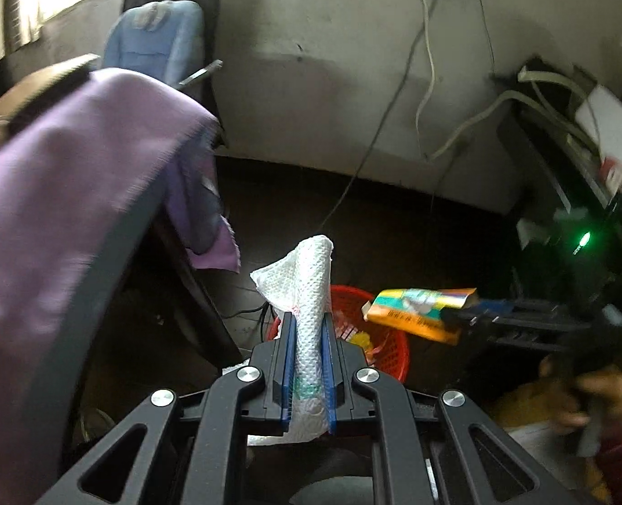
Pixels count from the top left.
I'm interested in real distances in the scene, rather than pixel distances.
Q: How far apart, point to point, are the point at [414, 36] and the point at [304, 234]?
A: roughly 80.0 cm
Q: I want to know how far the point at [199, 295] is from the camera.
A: Roughly 39.7 cm.
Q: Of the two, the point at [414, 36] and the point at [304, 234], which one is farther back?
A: Probably the point at [304, 234].
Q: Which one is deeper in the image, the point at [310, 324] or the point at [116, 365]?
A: The point at [116, 365], I'd say.
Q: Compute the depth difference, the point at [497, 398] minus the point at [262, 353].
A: Looks like 61.3 cm.
